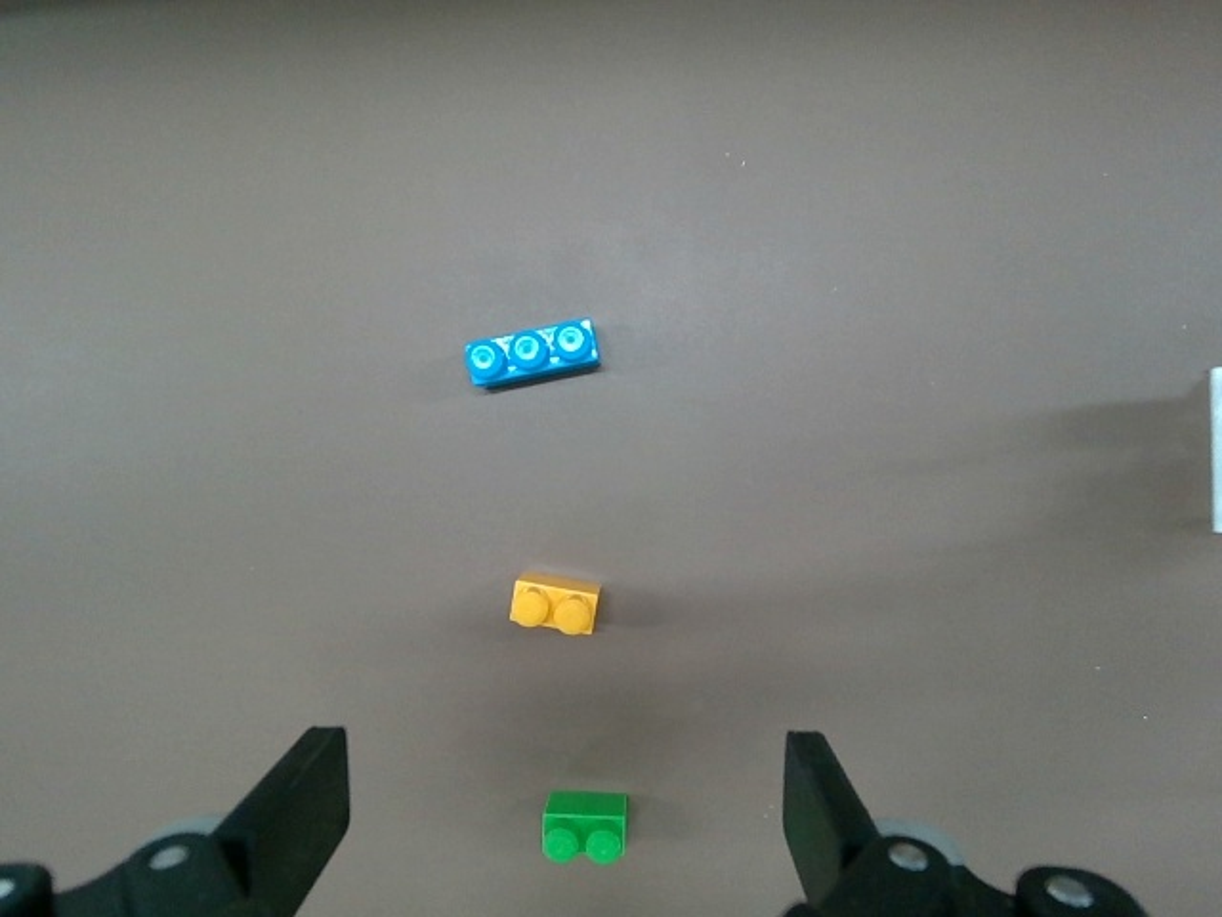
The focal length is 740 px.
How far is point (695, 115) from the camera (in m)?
0.562
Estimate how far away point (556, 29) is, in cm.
56.1
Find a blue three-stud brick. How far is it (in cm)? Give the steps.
Position in the image: (562, 348)
Edge pixels: (469, 366), (596, 341)
Size in the image = √((596 − 469)² + (366 − 341)²) = 129 px
True size ≈ 9.3 cm
Depth = focal length × true size ÷ size in the image = 740 × 9.3 ÷ 129 = 53.3 cm
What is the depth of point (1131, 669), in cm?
57.7
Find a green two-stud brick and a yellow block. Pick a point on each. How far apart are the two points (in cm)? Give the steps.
Green two-stud brick: at (583, 822), depth ≈ 55.5 cm
Yellow block: at (558, 602), depth ≈ 54.8 cm
Difference across the image ≈ 16.8 cm
Depth difference = 55.5 − 54.8 = 0.7 cm
Distance = √(difference across the image² + depth difference²) = √(16.8² + 0.7²) = 16.8 cm
